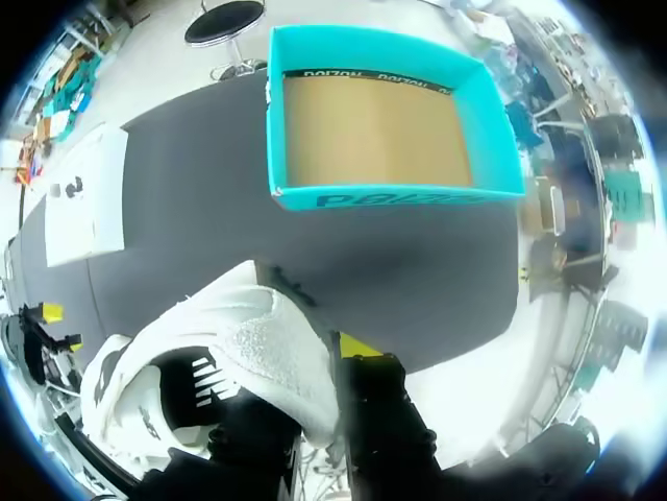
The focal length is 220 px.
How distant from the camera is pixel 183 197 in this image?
356 millimetres

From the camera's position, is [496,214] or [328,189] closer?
[328,189]

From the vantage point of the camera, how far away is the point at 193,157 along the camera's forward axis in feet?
1.144

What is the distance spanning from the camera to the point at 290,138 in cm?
35.3

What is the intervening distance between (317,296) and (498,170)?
42.7cm

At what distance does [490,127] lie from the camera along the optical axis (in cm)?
28.7

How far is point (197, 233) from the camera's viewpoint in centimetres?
36.6

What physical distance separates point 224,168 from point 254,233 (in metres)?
0.139

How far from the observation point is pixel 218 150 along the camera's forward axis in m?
0.353

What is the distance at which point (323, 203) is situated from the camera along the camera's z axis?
315 millimetres

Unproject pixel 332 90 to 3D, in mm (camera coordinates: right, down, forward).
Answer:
(12, -321, 348)

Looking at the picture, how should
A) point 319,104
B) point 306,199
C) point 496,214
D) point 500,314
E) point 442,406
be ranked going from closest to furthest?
point 306,199 < point 319,104 < point 496,214 < point 500,314 < point 442,406

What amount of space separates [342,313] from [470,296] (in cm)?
30.7

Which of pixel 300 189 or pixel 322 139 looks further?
pixel 322 139

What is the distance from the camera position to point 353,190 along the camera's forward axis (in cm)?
23.5

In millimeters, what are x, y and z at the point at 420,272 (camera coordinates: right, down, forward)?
(186, 39, 408)

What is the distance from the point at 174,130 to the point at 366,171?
1.372 ft

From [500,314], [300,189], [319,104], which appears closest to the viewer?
[300,189]

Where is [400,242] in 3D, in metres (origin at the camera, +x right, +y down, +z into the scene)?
(0.139, -0.020, 0.399)

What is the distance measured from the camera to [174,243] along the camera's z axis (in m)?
0.363

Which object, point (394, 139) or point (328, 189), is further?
point (394, 139)

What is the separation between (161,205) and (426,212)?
541 millimetres

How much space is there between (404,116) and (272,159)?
320mm
